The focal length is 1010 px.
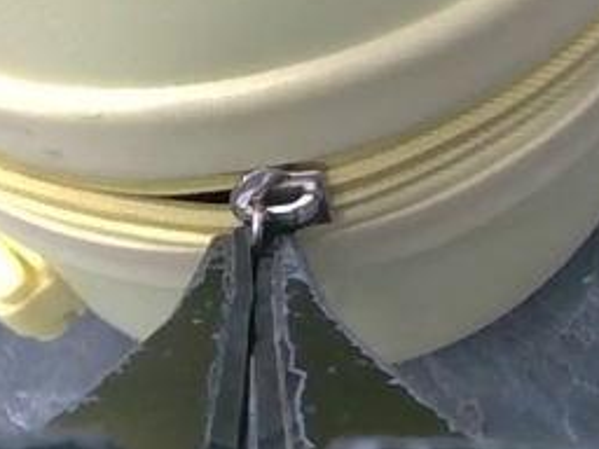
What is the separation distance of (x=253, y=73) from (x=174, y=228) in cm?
3.2

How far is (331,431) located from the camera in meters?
0.079

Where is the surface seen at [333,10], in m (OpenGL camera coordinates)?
(0.004, 0.027, -0.126)

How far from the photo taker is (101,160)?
0.141 meters

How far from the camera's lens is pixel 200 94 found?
0.131 m

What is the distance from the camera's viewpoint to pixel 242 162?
0.143m

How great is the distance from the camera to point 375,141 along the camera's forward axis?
0.479ft

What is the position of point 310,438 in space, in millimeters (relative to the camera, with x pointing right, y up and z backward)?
(1, -16, -77)

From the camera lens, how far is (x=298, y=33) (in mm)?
127

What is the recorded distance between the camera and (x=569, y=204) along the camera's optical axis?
19.4 centimetres

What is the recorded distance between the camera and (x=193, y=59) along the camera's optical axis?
128 mm

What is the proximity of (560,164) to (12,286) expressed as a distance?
0.111 metres

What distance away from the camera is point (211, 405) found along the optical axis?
0.279ft

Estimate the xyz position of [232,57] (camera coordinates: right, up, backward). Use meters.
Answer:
(-0.009, 0.022, -0.129)
